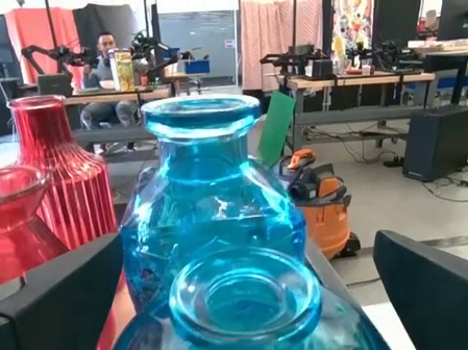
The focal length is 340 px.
Vertical misalignment, gripper frame, to the teal vase located at (217, 208): how much and which way (centimetres)? Round it.
1 cm up

Give me the range from the camera to the teal vase located at (217, 208).
(A) 11 cm
(B) 5 cm
(C) 3 cm
(D) 24 cm
A

What is the lateral distance, with direction, from the gripper tips to the teal vase located at (217, 208) (centimetres)? Round it.
1 cm left

